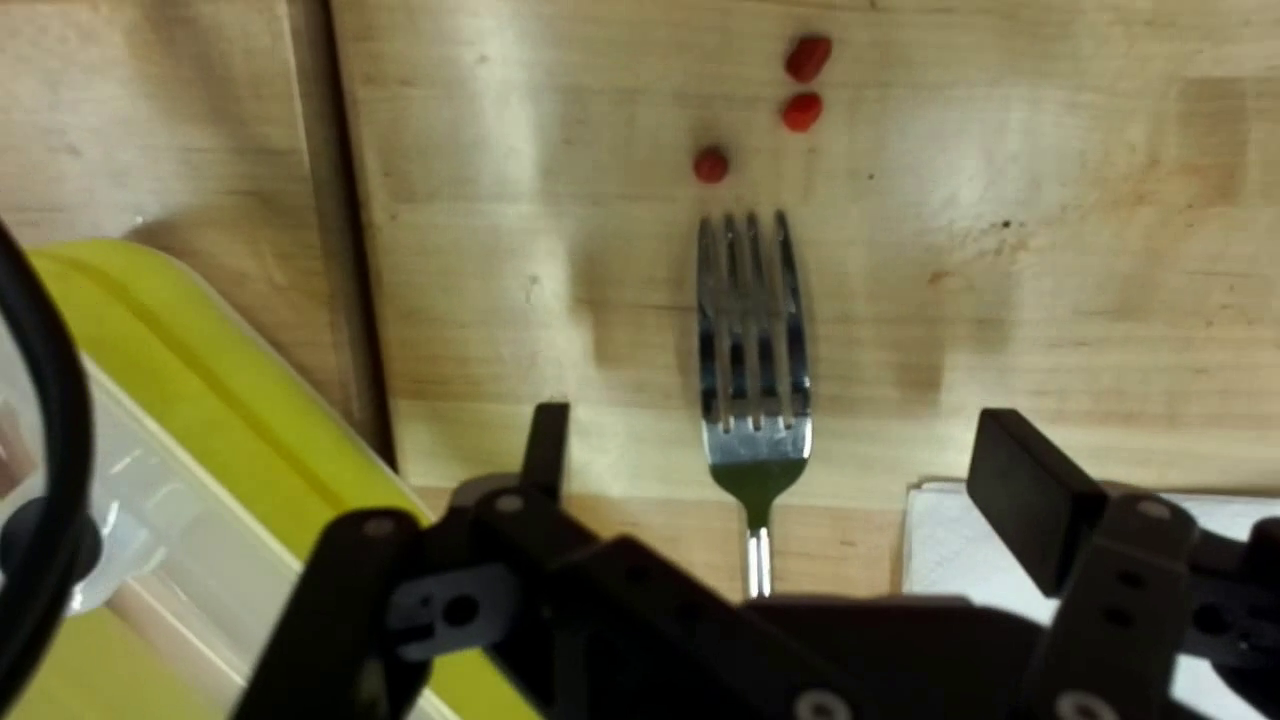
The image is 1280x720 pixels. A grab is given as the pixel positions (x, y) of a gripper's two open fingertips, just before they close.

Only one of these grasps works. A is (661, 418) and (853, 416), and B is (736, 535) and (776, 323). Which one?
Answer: A

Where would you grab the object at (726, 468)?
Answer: [[660, 412], [852, 402]]

